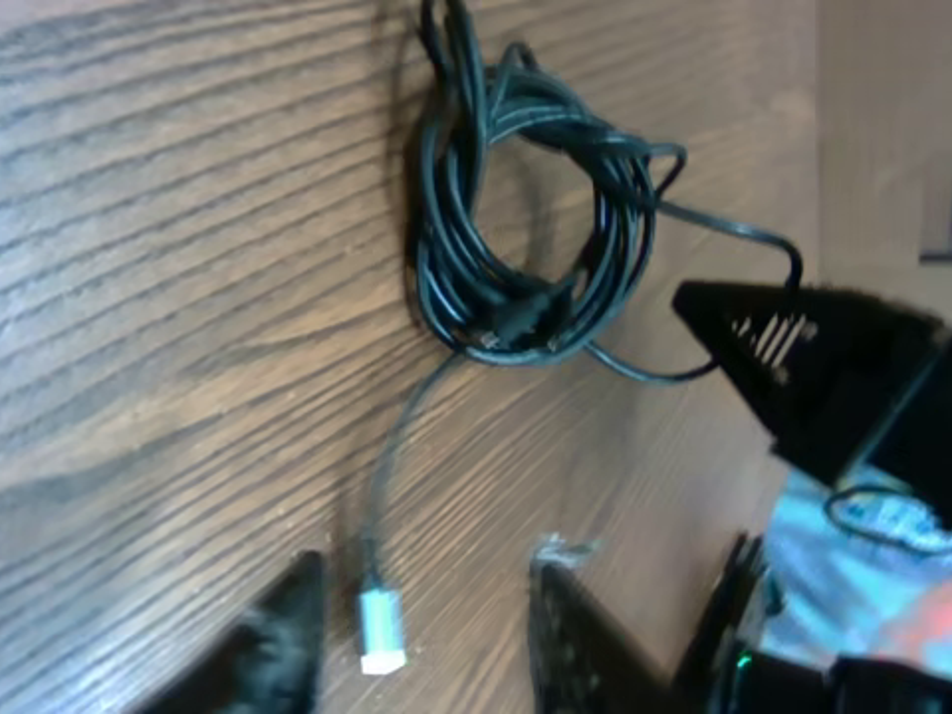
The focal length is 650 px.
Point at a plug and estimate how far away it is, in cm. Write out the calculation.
Pixel: (383, 657)
Edge pixels: (380, 587), (384, 674)
Span in pixels = √((384 − 380)² + (674 − 587)²) = 87 px
Physical span ≈ 2.9 cm
Distance from the camera = focal length × physical span / span in pixels = 650 × 2.9 / 87 = 21.7 cm
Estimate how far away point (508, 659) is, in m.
0.287
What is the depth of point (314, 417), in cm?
19.1
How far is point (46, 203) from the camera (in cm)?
13.2
